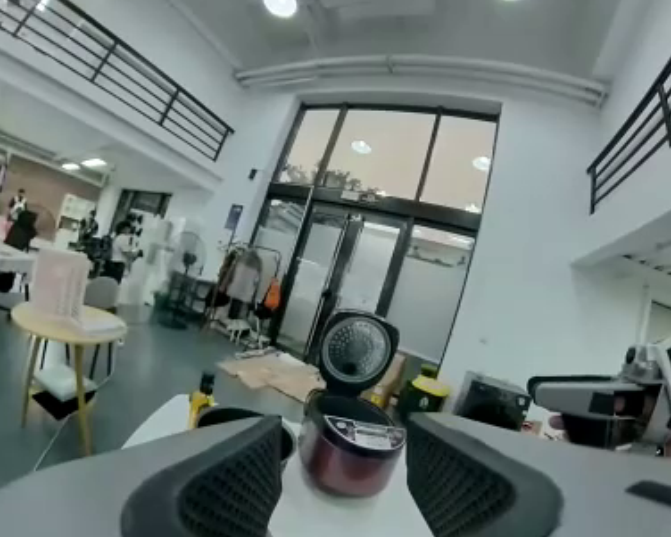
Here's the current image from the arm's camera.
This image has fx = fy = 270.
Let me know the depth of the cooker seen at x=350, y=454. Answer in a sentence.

The camera sees the cooker seen at x=350, y=454 at a depth of 0.51 metres.

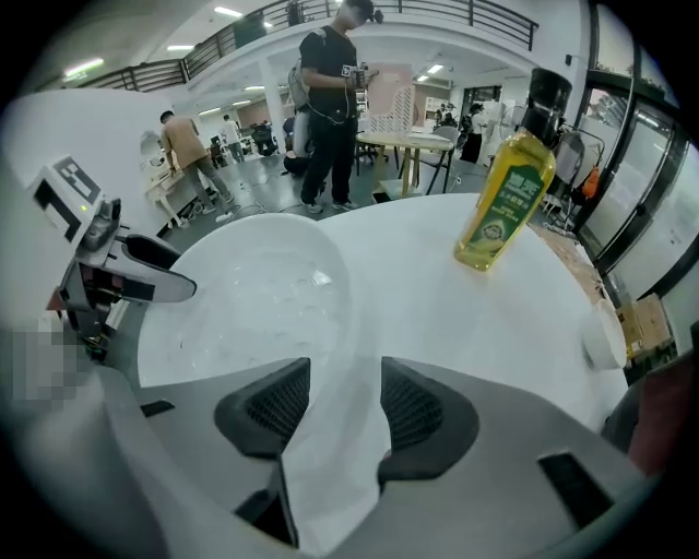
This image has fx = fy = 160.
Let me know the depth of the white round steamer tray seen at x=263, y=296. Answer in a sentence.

The camera sees the white round steamer tray seen at x=263, y=296 at a depth of 0.15 metres.

